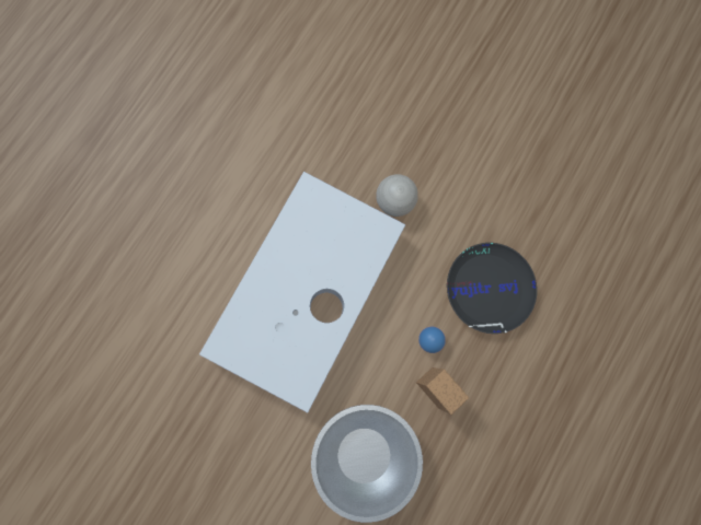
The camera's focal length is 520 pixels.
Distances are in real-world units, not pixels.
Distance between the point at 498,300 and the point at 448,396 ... 13 cm
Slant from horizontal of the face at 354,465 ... 0 degrees
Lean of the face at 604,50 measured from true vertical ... 90 degrees
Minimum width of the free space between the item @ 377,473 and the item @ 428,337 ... 7 cm
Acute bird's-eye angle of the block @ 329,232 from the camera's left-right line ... 62 degrees
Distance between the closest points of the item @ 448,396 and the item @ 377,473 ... 3 cm
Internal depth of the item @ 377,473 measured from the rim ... 3 cm
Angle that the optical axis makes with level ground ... 80 degrees
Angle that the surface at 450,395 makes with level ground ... 0 degrees
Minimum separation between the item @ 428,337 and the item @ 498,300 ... 2 cm
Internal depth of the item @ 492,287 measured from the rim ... 1 cm
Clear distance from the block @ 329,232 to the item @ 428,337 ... 6 cm
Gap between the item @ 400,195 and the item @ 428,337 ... 12 cm
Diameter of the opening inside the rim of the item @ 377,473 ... 9 cm
